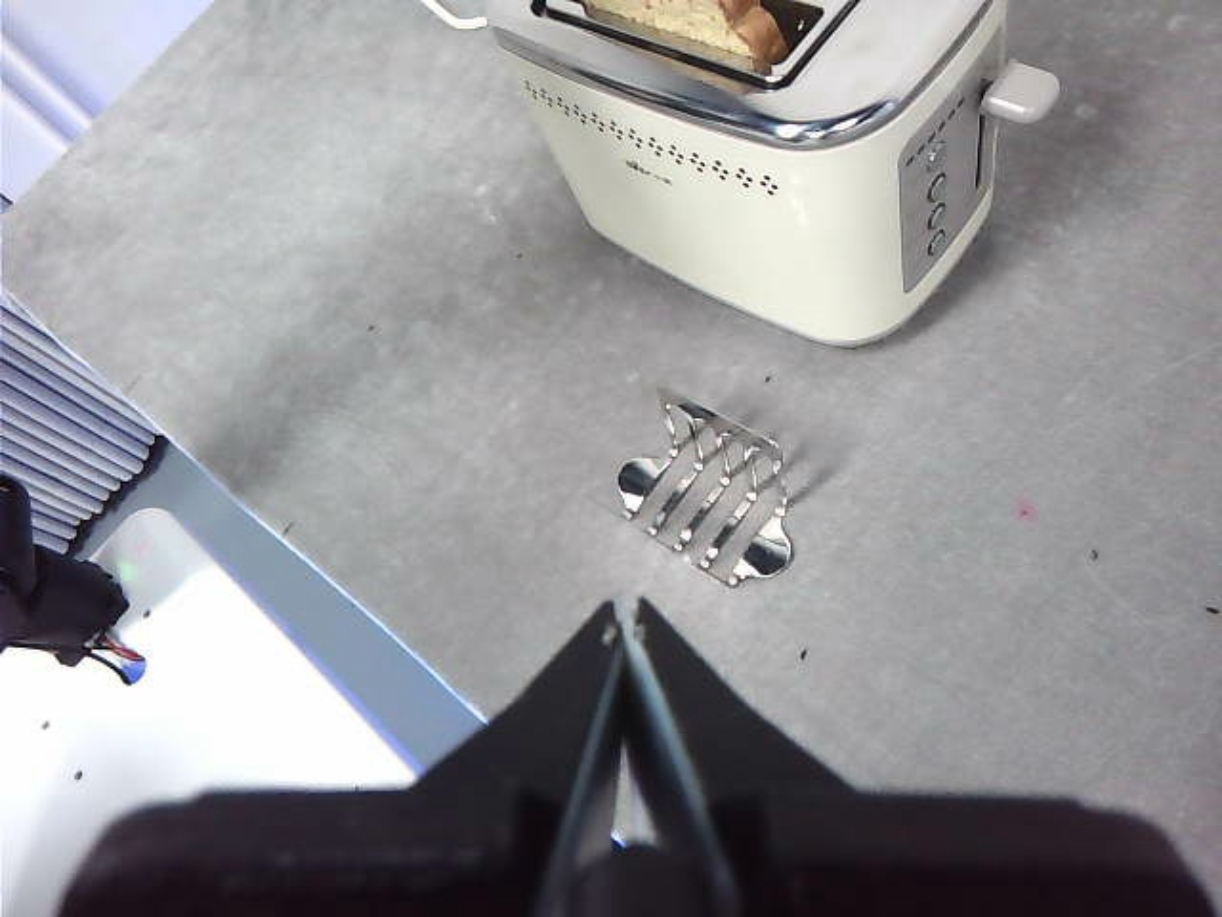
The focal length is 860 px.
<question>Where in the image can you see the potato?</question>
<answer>No potato visible.</answer>
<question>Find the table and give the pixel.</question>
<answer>(344, 344)</answer>
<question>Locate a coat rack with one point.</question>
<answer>Not found.</answer>
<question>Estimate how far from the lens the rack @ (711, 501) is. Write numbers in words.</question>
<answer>Nineteen inches.</answer>
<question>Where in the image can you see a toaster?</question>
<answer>(764, 134)</answer>
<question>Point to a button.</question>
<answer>(936, 188)</answer>
